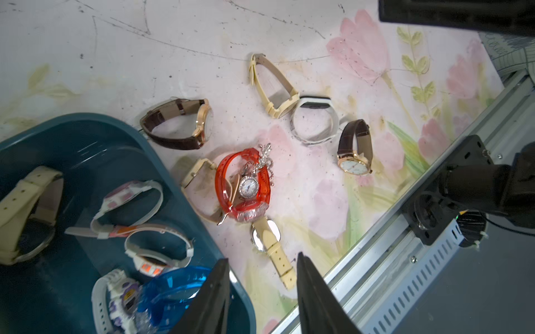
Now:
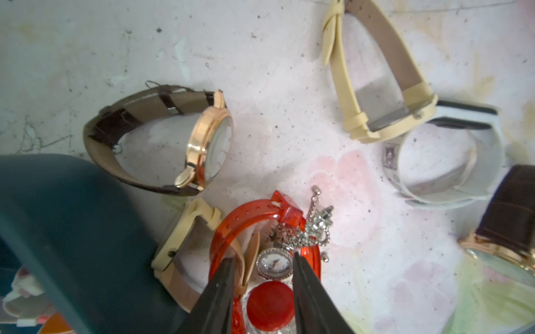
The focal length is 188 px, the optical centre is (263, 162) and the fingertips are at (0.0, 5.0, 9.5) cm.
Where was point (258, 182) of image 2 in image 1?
[229, 146]
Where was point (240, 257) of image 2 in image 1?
[230, 185]
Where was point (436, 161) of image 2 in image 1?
[316, 125]
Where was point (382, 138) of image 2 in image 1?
[280, 111]
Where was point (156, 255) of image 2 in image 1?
[184, 178]
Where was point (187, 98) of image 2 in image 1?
[190, 104]
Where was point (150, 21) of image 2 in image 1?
[166, 72]
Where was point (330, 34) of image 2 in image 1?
[251, 72]
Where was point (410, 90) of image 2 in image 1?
[291, 92]
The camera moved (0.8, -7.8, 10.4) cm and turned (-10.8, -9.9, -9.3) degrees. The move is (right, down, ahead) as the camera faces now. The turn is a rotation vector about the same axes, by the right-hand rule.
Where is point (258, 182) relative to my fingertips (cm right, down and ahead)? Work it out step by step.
In image 1: (229, 146)
Lens distortion: small
Without the rotation = (229, 146) rotated by (10.8, 9.9, 9.3) degrees = (267, 107)
Parallax in y = 107 - 182 = -75 px
Pixels from centre = 107 - 162 = -55 px
Depth = (focal length × move down - pixels from centre × move ahead) / parallax = (188 × (-7.8) - (-55) × 10.4) / (-75) = (-1466.4 - (-572)) / (-75) = -894.4 / (-75) = 11.9 cm
Right of the camera = (x - centre x) × depth / focal length = (258 - 263) × 11.9 / 188 = -0.3 cm
Down from the camera = (y - centre y) × depth / focal length = (182 - 162) × 11.9 / 188 = 1.3 cm
From the fingertips = (right, down, depth) - fingertips = (-0.3, 1.3, 11.9) - (0.0, 5.0, 9.5) = (-0.3, -3.7, 2.4) cm
Is that point where the fingertips would close? no
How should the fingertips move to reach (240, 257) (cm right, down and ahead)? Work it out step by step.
In image 1: (230, 185)
Lens distortion: small
Without the rotation = (230, 185) rotated by (10.8, 9.9, 9.3) degrees = (262, 147)
Parallax in y = 147 - 257 = -110 px
Pixels from centre = 147 - 162 = -15 px
Depth = (focal length × move down - pixels from centre × move ahead) / parallax = (188 × (-7.8) - (-15) × 10.4) / (-110) = (-1466.4 - (-156)) / (-110) = -1310.4 / (-110) = 11.9 cm
Right of the camera ≈ -1.4 cm
Down from the camera ≈ 5.7 cm
From the fingertips = (right, down, depth) - fingertips = (-1.4, 5.7, 11.9) - (0.0, 5.0, 9.5) = (-1.4, 0.7, 2.4) cm
Is that point where the fingertips would close? no
